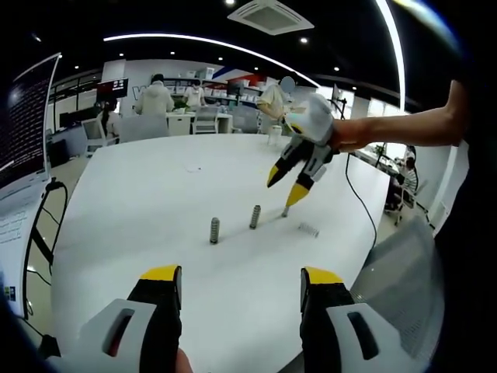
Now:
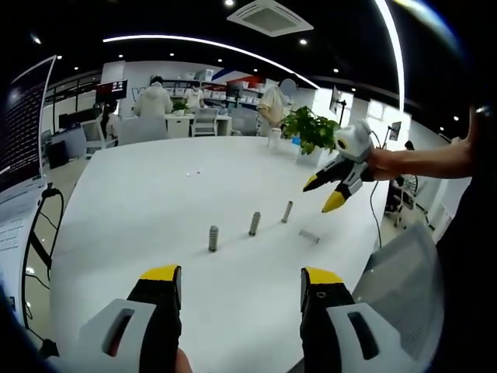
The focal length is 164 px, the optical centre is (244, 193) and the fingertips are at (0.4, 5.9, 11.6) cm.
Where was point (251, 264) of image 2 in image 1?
[252, 256]
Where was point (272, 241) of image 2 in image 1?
[272, 235]
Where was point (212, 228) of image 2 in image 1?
[213, 219]
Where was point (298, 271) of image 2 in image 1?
[297, 270]
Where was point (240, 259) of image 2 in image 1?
[240, 251]
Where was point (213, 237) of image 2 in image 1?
[214, 229]
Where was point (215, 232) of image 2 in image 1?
[216, 224]
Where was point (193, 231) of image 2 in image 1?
[194, 225]
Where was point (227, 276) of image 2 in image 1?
[227, 268]
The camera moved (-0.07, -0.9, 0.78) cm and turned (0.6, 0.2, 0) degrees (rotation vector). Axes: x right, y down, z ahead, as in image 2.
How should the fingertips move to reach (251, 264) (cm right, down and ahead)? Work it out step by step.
Same point in image 1: (252, 256)
Lens distortion: small
With the camera's turn undone = (252, 256) rotated by (-0.6, -0.2, 0) degrees = (251, 258)
Disparity in y = 258 - 264 = -6 px, too small to triangulate
Depth: about 28.2 cm
Right of the camera: about 1.4 cm
Down from the camera: about 13.0 cm
From the fingertips = (right, down, depth) - fingertips = (1.4, 13.0, 28.2) - (0.4, 5.9, 11.6) = (1.0, 7.1, 16.6) cm
Would the fingertips close on that exact spot? no
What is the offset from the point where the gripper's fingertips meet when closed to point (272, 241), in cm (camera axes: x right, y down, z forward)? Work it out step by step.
Same point in image 1: (272, 235)
Lens distortion: small
With the camera's turn undone = (272, 235) rotated by (-0.6, -0.2, 0) degrees = (271, 237)
Disparity in y = 237 - 241 = -4 px, too small to triangulate
Depth: about 34.3 cm
Right of the camera: about 6.0 cm
Down from the camera: about 10.3 cm
From the fingertips = (right, down, depth) - fingertips = (6.0, 10.3, 34.3) - (0.4, 5.9, 11.6) = (5.6, 4.4, 22.7) cm
Would the fingertips close on that exact spot? no
